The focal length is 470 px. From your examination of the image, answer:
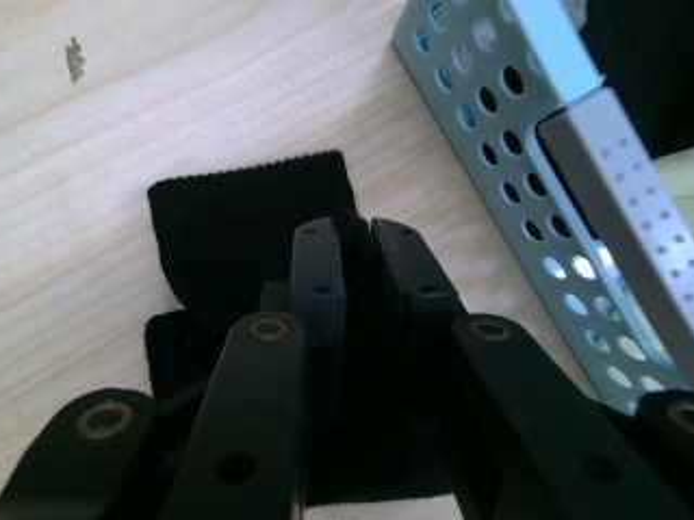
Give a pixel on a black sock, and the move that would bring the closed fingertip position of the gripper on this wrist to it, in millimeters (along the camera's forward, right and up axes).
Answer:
[241, 217], offset (54, -41, 17)

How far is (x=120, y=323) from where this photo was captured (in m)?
0.160

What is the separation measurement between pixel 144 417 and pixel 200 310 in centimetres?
10.6

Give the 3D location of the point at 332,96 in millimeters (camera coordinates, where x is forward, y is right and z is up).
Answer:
(178, -6, 62)

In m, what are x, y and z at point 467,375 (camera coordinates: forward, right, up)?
(0.070, 0.017, -0.017)

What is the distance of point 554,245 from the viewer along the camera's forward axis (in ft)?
0.518

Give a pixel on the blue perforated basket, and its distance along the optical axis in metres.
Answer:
[512,98], 0.133 metres

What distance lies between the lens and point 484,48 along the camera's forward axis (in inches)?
5.20

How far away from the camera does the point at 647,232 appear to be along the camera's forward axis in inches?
4.09

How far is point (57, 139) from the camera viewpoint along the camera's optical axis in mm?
159

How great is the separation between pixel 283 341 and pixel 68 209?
0.126 meters

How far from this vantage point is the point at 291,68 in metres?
0.175

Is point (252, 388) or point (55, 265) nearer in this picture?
point (252, 388)

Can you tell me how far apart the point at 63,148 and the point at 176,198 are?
0.141ft

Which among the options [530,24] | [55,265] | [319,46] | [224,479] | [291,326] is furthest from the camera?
[319,46]

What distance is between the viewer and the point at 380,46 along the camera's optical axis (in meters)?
0.182

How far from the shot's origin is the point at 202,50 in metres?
0.169

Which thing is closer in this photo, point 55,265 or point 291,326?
point 291,326

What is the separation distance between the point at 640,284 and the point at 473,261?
7.7 centimetres
